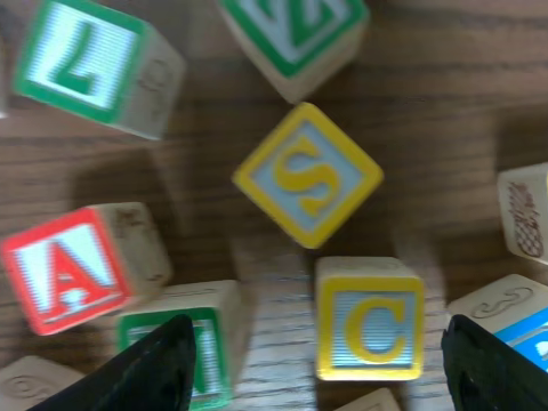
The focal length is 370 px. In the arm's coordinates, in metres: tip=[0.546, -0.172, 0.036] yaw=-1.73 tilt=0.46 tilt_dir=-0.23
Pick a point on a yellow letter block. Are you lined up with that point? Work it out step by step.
Yellow letter block: pixel (309, 176)
Going straight down, the gripper lands at: (312, 327)
Offset right in the image: about -0.002 m
Offset up in the image: about 0.042 m
Image right, in the arm's axes = (cos(yaw), sin(yaw)) = (cos(-1.73), sin(-1.73)) = (-0.159, -0.987)
Image up, in the arm's axes = (-sin(yaw), cos(yaw)) = (0.987, -0.159)
Move = offset right * image right + offset up * image up = -0.002 * (-0.159, -0.987) + 0.042 * (0.987, -0.159) = (0.042, -0.005) m
Target = tip + move = (0.546, -0.172) + (0.042, -0.005) = (0.588, -0.177) m
Distance to move = sqrt(0.042^2 + (-0.005)^2) = 0.042 m
Lined up (within 0.02 m)? 0.042 >= 0.02, so no
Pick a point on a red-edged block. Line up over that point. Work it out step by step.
Red-edged block: pixel (87, 263)
Going straight down, the gripper lands at: (312, 327)
Offset right in the image: about -0.063 m
Offset up in the image: about 0.017 m
Image right, in the arm's axes = (cos(yaw), sin(yaw)) = (cos(-1.73), sin(-1.73)) = (-0.159, -0.987)
Image up, in the arm's axes = (-sin(yaw), cos(yaw)) = (0.987, -0.159)
Move = offset right * image right + offset up * image up = -0.063 * (-0.159, -0.987) + 0.017 * (0.987, -0.159) = (0.027, 0.059) m
Target = tip + move = (0.546, -0.172) + (0.027, 0.059) = (0.573, -0.113) m
Distance to move = sqrt(0.027^2 + 0.059^2) = 0.065 m
Lined up already (within 0.02 m)? 0.065 >= 0.02, so no
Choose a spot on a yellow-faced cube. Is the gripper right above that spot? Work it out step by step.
Yellow-faced cube: pixel (368, 285)
Going straight down, the gripper lands at: (312, 327)
Offset right in the image: about 0.015 m
Offset up in the image: about 0.013 m
Image right, in the arm's axes = (cos(yaw), sin(yaw)) = (cos(-1.73), sin(-1.73)) = (-0.159, -0.987)
Image up, in the arm's axes = (-sin(yaw), cos(yaw)) = (0.987, -0.159)
Move = offset right * image right + offset up * image up = 0.015 * (-0.159, -0.987) + 0.013 * (0.987, -0.159) = (0.010, -0.017) m
Target = tip + move = (0.546, -0.172) + (0.010, -0.017) = (0.556, -0.189) m
Distance to move = sqrt(0.010^2 + (-0.017)^2) = 0.01972 m
Lined up (within 0.02 m)? 0.01972 < 0.02, so yes
